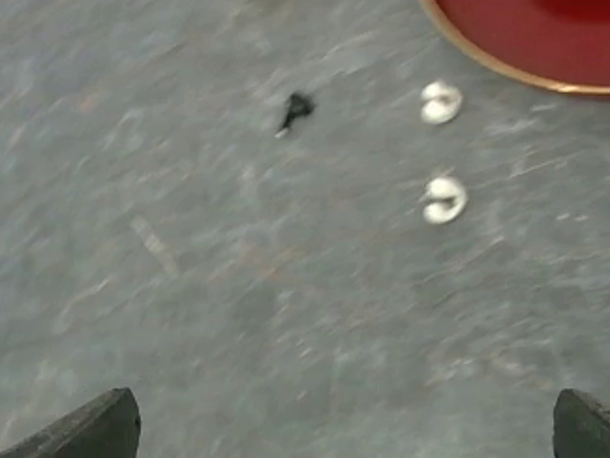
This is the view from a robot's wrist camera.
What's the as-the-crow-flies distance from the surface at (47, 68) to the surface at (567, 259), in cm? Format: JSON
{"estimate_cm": 49.6}
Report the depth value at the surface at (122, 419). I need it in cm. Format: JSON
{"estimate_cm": 14.0}
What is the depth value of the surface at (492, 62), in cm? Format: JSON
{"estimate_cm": 44.6}
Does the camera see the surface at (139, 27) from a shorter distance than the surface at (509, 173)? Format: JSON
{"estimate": false}
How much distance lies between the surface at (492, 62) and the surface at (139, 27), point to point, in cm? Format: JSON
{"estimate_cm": 33.0}
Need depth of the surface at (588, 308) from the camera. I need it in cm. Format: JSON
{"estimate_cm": 39.3}
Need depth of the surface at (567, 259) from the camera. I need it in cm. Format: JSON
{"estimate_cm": 40.8}
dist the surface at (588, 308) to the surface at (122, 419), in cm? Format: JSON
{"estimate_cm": 31.7}
